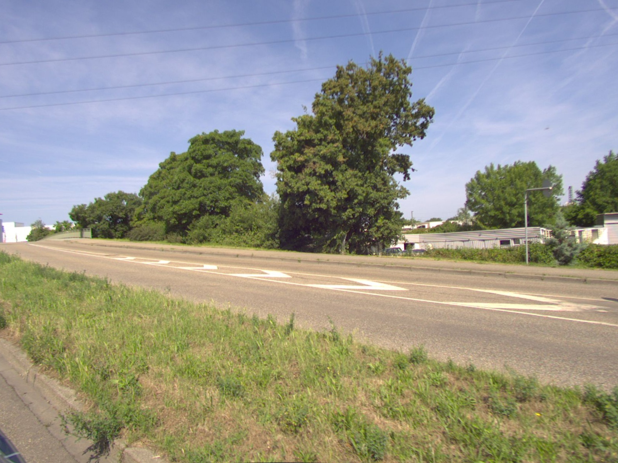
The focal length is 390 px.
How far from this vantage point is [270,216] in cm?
2410

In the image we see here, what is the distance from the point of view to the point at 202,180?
106 ft

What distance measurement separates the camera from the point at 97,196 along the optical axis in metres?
49.2

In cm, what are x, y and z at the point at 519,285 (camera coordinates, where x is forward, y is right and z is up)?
(1027, 540, -135)

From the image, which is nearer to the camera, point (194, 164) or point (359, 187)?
point (359, 187)

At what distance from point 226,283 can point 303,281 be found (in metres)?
2.10

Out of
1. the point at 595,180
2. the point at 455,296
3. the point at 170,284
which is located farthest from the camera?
the point at 595,180

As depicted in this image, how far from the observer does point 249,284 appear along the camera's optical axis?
31.4 ft

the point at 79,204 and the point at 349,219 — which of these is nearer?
the point at 349,219

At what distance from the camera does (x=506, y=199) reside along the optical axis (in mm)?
46076

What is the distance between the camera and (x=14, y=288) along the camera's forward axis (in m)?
7.74

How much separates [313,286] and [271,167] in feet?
40.5

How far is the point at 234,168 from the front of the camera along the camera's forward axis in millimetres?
34295

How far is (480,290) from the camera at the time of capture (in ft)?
30.3

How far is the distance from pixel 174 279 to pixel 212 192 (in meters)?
22.2

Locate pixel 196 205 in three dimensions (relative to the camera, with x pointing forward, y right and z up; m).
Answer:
(31.42, -9.38, 2.13)

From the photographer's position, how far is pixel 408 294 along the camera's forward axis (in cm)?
852

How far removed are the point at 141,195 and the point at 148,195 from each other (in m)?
3.27

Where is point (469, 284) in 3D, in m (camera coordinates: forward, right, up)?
(10.43, 4.21, -1.34)

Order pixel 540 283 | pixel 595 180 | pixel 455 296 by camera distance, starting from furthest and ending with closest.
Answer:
1. pixel 595 180
2. pixel 540 283
3. pixel 455 296

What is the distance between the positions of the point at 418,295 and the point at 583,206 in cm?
7689

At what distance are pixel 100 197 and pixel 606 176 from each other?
258 ft

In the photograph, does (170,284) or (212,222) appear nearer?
(170,284)
